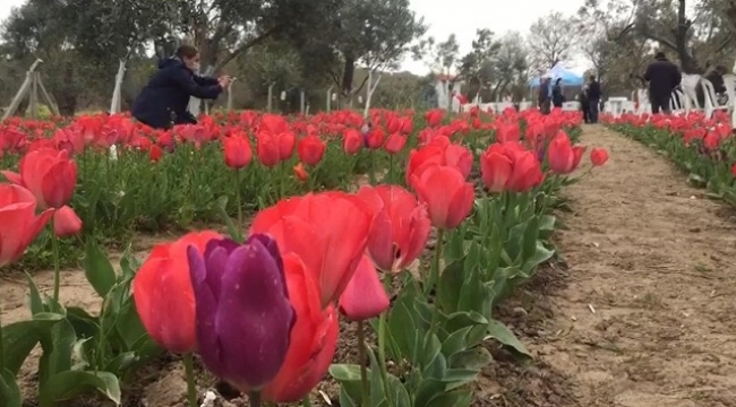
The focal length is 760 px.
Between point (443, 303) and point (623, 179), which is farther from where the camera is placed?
point (623, 179)

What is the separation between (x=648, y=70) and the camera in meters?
14.3

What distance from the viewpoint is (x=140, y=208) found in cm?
373

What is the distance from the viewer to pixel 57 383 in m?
1.33

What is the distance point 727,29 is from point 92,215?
39.8m

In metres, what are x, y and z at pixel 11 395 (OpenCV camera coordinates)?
(-0.51, 0.28, 1.10)

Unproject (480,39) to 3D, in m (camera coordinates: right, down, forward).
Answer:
(7.84, -11.46, 53.09)

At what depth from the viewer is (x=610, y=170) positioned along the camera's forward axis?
280 inches

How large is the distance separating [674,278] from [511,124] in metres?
0.92

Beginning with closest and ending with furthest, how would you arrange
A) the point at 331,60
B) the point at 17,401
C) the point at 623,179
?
the point at 17,401
the point at 623,179
the point at 331,60

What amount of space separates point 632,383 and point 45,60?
3315 cm

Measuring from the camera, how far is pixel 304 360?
0.56 metres

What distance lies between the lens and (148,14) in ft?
37.4

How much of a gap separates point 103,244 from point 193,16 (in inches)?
619

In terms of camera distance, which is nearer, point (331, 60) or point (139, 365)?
point (139, 365)

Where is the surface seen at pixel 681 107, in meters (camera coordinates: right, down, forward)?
(6.64, -2.03, 16.19)

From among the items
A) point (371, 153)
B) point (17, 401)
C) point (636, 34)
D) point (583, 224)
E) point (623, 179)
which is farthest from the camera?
point (636, 34)

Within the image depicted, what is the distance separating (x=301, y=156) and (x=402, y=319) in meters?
1.27

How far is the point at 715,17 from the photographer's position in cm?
3806

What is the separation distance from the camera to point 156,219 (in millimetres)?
3850

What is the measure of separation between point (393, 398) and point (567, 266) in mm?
2044

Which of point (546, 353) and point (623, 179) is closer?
point (546, 353)

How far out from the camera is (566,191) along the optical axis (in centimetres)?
529
